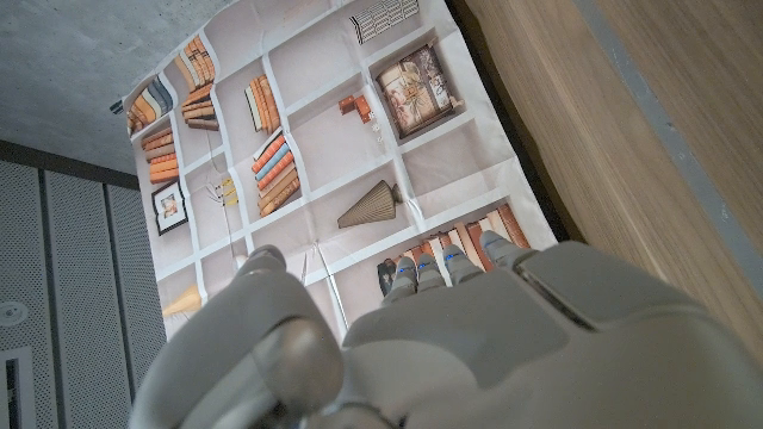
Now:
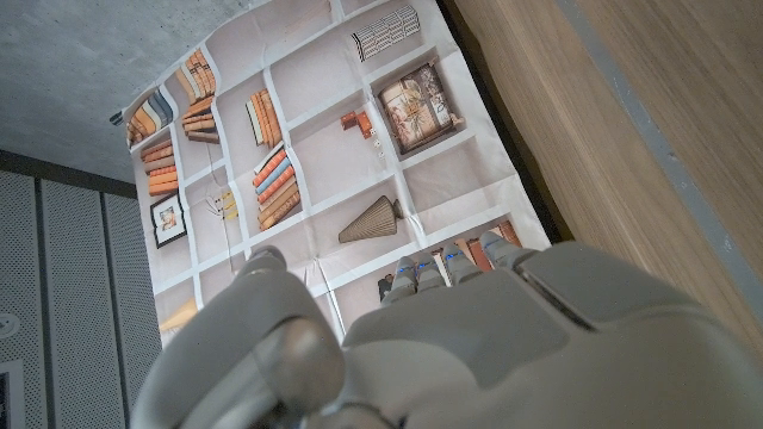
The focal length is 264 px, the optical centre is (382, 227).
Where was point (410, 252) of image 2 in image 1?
[409, 236]
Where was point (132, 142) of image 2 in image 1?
[133, 130]
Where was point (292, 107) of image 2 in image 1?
[291, 93]
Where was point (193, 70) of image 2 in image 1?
[192, 57]
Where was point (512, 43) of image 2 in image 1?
[511, 21]
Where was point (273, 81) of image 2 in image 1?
[272, 67]
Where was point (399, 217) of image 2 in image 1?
[398, 201]
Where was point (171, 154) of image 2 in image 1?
[171, 142]
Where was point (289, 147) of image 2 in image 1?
[287, 132]
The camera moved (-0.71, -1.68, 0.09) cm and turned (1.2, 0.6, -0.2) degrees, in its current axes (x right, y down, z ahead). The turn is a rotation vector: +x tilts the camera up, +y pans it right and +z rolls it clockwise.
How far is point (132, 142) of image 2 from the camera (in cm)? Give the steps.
Match in image 1: (133, 130)
Lens distortion: small, but non-square pixels can throw off triangulation
Estimated depth ≈ 71.5 cm
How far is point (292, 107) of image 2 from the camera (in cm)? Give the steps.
Match in image 1: (291, 93)
Lens distortion: small, but non-square pixels can throw off triangulation
Estimated depth ≈ 59.3 cm
